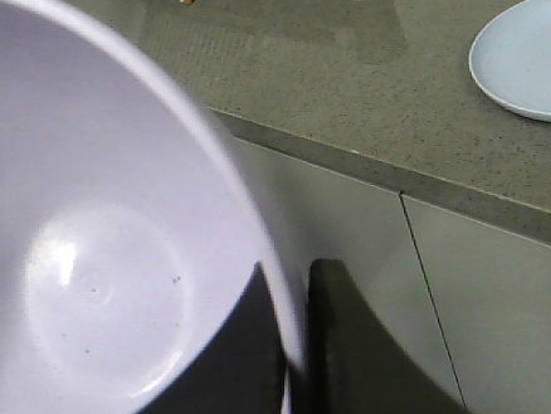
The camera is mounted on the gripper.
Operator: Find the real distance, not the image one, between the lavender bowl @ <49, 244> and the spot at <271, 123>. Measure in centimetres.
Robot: 60.6 centimetres
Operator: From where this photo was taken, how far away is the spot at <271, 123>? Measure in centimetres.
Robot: 75.8 centimetres
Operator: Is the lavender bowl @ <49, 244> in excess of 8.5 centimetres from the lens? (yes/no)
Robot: Yes
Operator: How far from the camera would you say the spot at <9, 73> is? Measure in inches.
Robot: 5.4 inches
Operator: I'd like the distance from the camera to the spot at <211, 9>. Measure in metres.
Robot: 1.035 metres
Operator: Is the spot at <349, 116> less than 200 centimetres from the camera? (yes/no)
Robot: Yes
